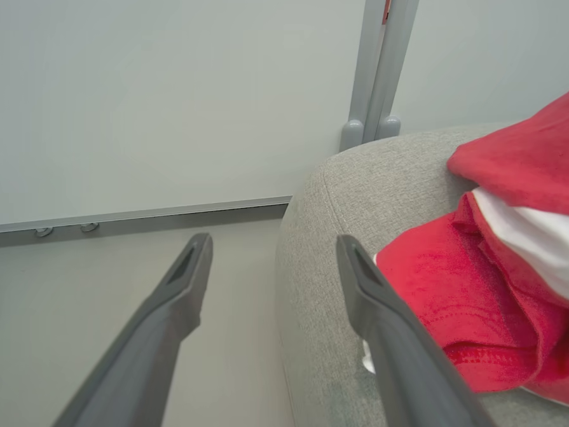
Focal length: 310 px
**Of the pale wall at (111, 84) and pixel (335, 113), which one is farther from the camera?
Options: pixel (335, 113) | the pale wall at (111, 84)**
pixel (335, 113)

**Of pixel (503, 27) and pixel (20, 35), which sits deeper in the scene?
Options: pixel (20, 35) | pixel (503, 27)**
pixel (503, 27)

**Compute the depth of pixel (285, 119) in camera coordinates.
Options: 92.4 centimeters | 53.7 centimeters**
53.7 centimeters

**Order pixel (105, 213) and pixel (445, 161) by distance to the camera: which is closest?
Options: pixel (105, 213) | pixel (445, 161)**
pixel (445, 161)

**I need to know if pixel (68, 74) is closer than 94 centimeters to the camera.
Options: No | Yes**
Yes

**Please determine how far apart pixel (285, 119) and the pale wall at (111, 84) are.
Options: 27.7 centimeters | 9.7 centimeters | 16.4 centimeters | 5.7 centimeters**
27.7 centimeters

